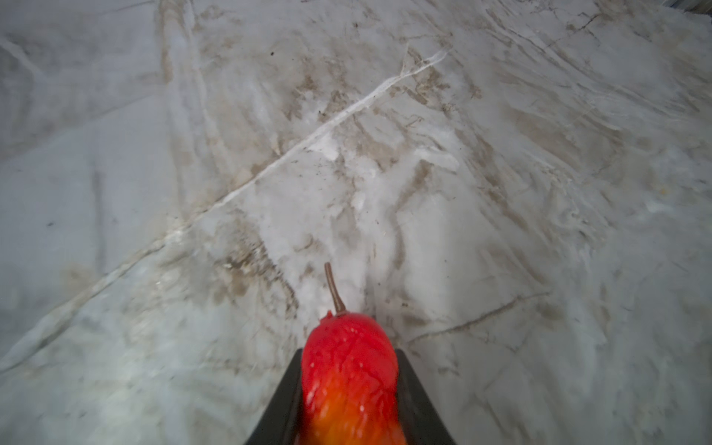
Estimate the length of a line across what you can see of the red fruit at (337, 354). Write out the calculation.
Actual size ≈ 2.8 cm
Opposite edges: (302, 354), (395, 354)
Size in the image = 395 − 302 = 93 px
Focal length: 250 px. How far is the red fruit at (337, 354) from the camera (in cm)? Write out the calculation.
Depth = focal length × actual size / size in the image = 250 × 2.8 / 93 = 7.5 cm
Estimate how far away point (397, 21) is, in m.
0.206
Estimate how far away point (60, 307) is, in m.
0.105
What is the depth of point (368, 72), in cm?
18.1
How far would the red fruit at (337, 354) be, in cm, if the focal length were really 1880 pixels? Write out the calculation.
Depth = focal length × actual size / size in the image = 1880 × 2.8 / 93 = 56.6 cm
